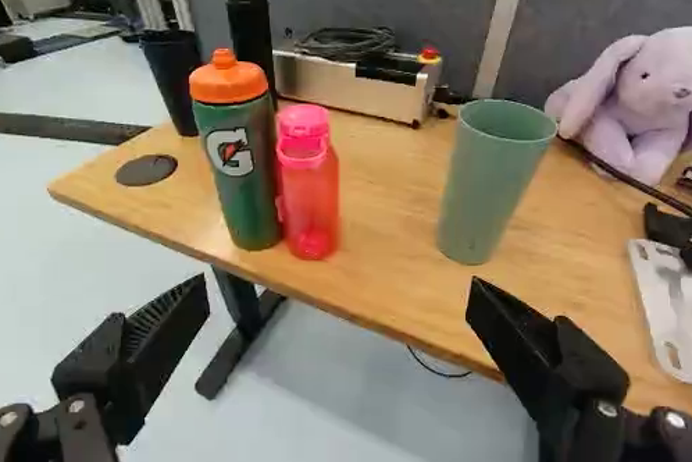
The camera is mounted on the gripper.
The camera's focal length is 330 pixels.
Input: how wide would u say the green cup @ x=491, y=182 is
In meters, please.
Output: 0.073 meters, roughly.
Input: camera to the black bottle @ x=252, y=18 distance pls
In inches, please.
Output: Roughly 21.4 inches from the viewpoint.
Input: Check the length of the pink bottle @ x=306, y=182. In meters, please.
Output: My estimate is 0.165 meters.
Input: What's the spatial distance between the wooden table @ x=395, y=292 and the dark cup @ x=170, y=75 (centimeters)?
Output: Best guess: 44.8 centimeters.
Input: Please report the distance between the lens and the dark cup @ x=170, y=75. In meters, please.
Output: The camera is 0.492 meters from the dark cup @ x=170, y=75.
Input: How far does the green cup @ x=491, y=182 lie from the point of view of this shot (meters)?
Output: 0.300 meters, roughly.
